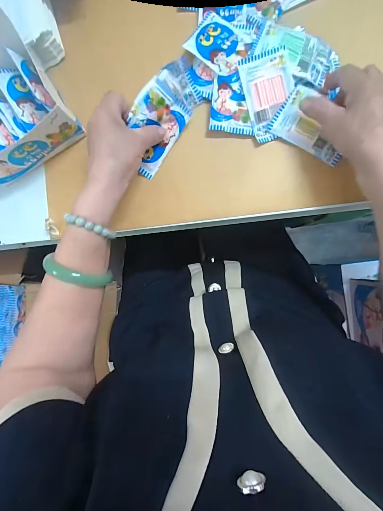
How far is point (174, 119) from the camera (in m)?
0.327
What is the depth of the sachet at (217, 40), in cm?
33.9
